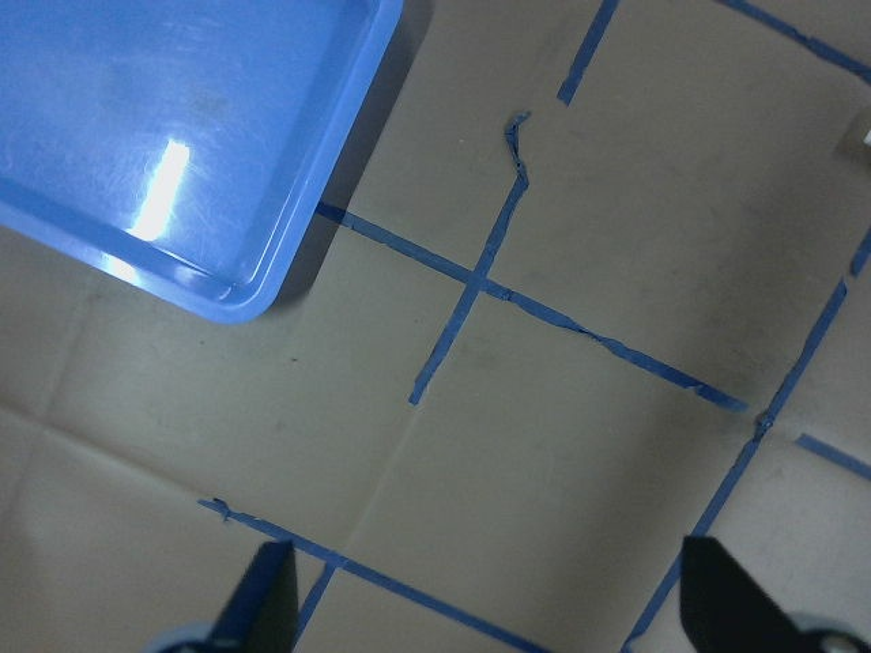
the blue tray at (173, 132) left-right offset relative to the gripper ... 0.196m to the left
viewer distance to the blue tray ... 0.437m
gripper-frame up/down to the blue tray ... 0.160m up
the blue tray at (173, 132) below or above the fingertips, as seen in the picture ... above
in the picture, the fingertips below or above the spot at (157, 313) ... below
